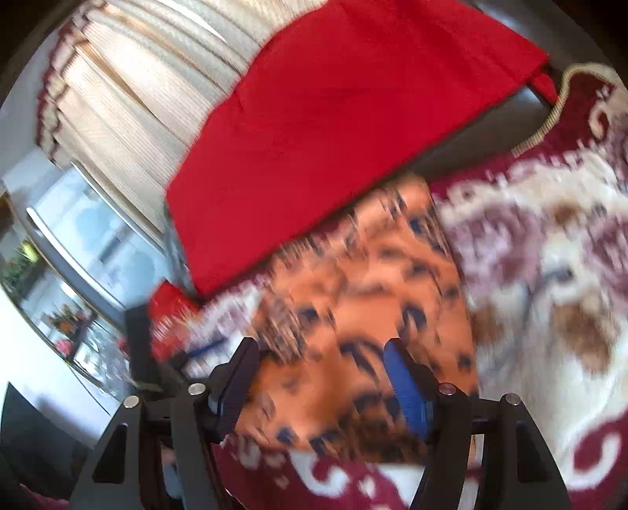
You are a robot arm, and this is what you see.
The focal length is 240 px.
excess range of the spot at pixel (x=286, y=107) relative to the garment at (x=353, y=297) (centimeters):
29.0
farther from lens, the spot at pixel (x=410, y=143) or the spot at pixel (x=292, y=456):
spot at pixel (x=410, y=143)
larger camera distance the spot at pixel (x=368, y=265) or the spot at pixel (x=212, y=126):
spot at pixel (x=212, y=126)
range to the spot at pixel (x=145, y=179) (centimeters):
108.2
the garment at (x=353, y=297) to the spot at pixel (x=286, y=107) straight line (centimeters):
53.4
